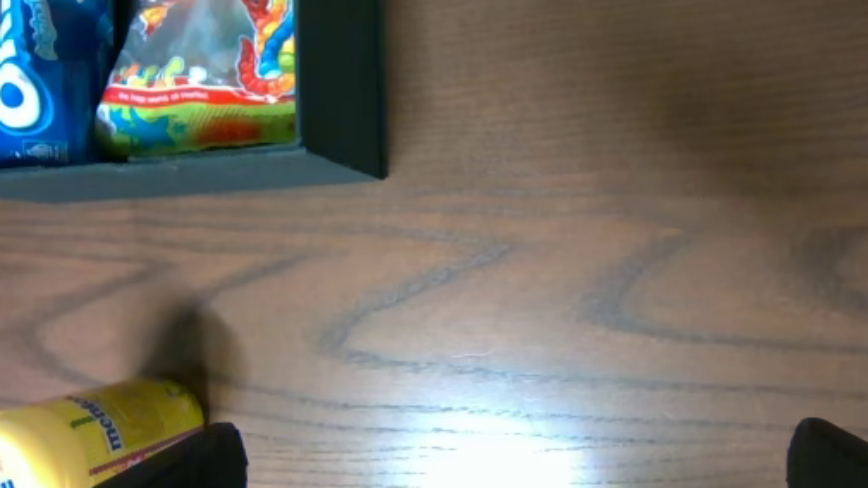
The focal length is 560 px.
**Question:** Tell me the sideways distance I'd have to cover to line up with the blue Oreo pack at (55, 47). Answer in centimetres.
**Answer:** left: 21.8 cm

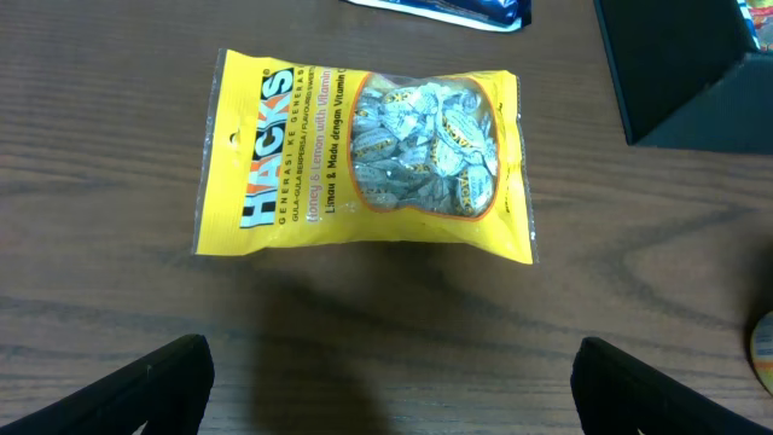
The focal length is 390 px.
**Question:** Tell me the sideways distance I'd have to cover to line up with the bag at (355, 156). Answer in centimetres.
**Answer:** left: 1.5 cm

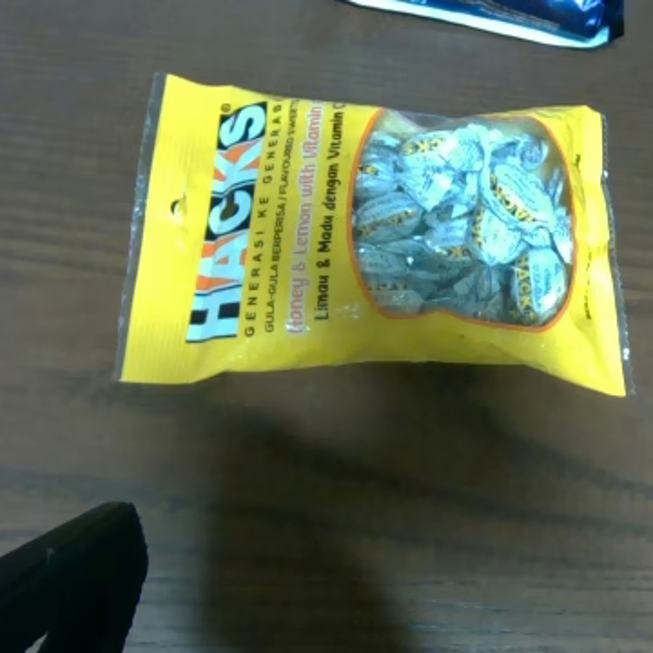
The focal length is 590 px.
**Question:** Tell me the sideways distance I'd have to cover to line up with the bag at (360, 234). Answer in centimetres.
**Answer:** left: 1.5 cm

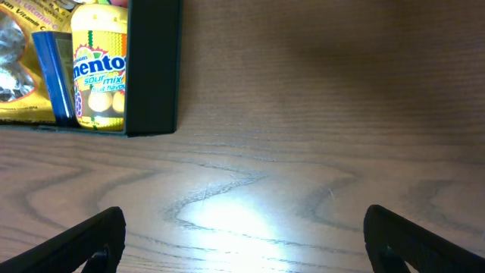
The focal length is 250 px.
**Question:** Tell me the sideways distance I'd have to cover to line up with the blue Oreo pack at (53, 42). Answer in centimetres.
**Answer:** left: 14.7 cm

